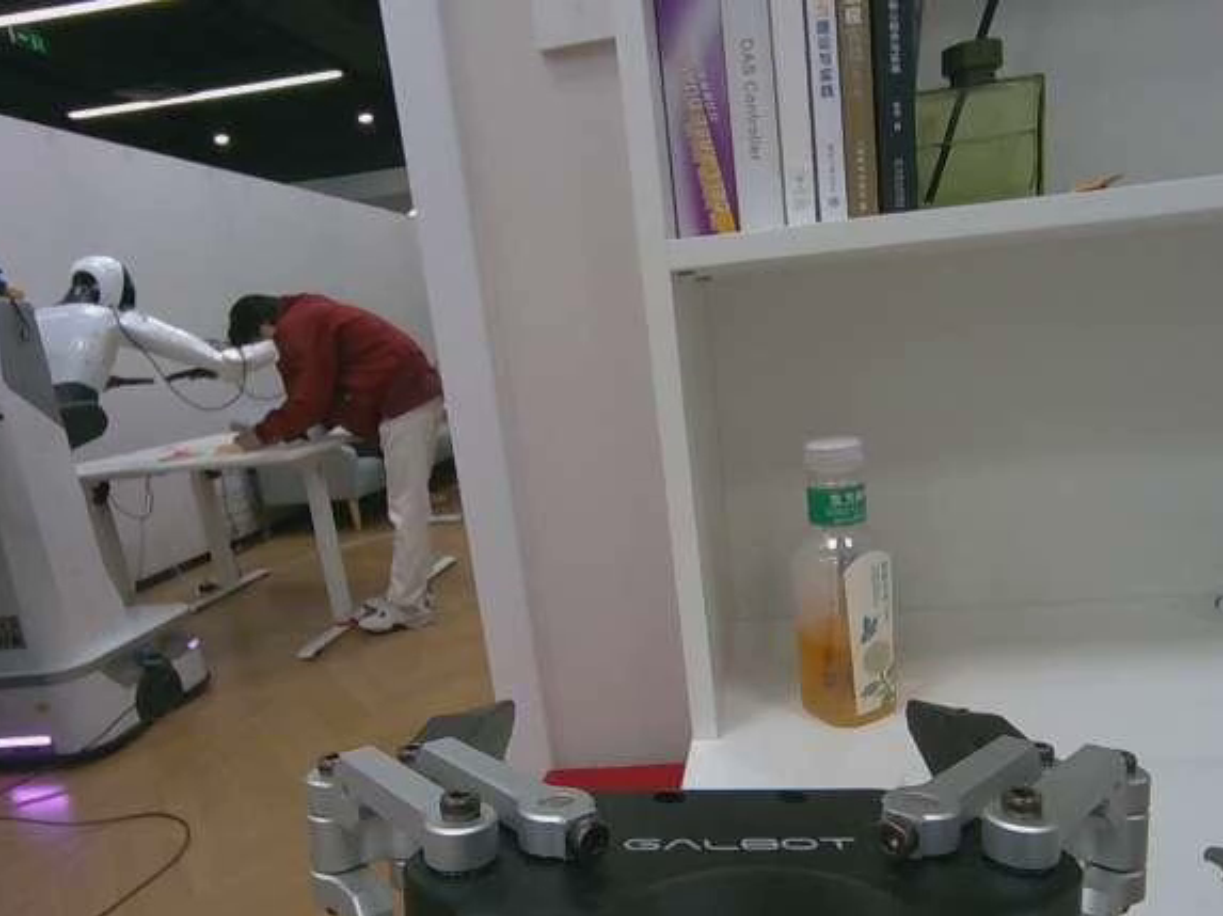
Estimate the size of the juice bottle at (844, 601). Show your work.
Actual size ≈ 20.5 cm
Edge pixels: (834, 438), (852, 725)
Size in the image = √((852 - 834)² + (725 - 438)²) = 288 px
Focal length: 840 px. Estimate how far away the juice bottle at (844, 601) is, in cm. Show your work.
Depth = focal length · actual size / size in the image = 840 · 20.5 / 288 = 59.8 cm
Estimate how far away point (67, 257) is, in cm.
380.8
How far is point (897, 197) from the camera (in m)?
0.546
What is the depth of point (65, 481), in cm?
236.3
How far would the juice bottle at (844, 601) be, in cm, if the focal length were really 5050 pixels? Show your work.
Depth = focal length · actual size / size in the image = 5050 · 20.5 / 288 = 359.5 cm
